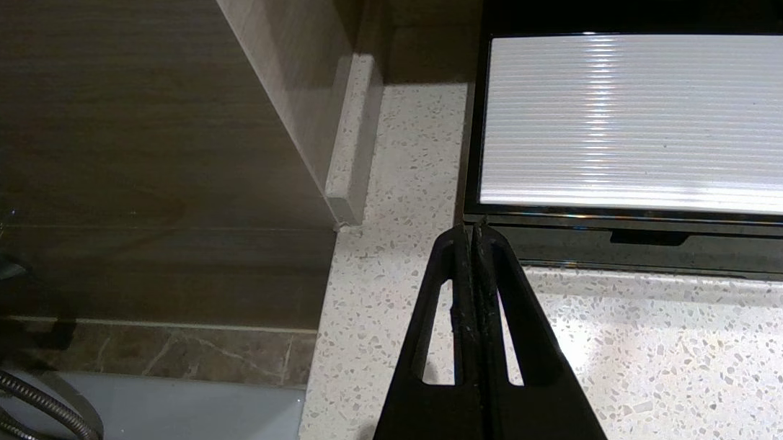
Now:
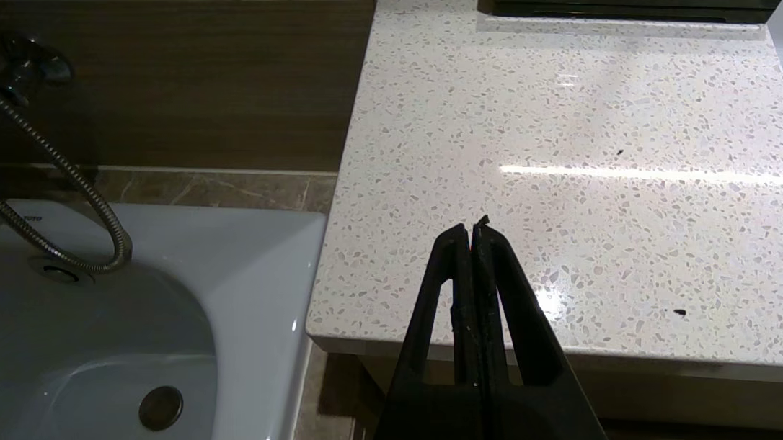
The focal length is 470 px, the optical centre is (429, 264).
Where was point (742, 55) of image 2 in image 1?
[768, 333]
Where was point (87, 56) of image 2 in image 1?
[41, 258]
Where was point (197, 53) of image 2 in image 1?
[152, 259]
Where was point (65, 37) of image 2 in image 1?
[14, 247]
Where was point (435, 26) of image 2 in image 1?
[400, 279]
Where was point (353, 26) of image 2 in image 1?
[314, 248]
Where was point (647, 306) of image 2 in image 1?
out of view
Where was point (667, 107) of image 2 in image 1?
[674, 418]
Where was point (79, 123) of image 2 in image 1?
[48, 295]
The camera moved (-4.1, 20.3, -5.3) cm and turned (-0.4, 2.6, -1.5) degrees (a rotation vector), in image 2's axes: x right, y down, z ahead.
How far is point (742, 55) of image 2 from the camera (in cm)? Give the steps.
In image 1: (768, 333)
Lens distortion: small
Without the rotation = (768, 333) rotated by (0.4, -2.6, 1.5) degrees = (734, 336)
Shift in y = 336 − 55 = 281 px
Pixels from centre = 336 − 264 = 72 px
Depth = (focal length × move down − pixels from centre × move ahead) / shift = (470 × 20.3 − 72 × (-5.3)) / 281 = (9541 − (-381.6)) / 281 = 9922.6 / 281 = 35.3 cm
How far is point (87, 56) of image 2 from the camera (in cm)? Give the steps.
In image 1: (41, 258)
Lens distortion: small
Without the rotation = (41, 258) rotated by (0.4, -2.6, 1.5) degrees = (4, 244)
Shift in y = 244 − 56 = 188 px
Pixels from centre = 244 − 264 = -20 px
Depth = (focal length × move down − pixels from centre × move ahead) / shift = (470 × 20.3 − (-20) × (-5.3)) / 188 = (9541 − 106) / 188 = 9435 / 188 = 50.2 cm
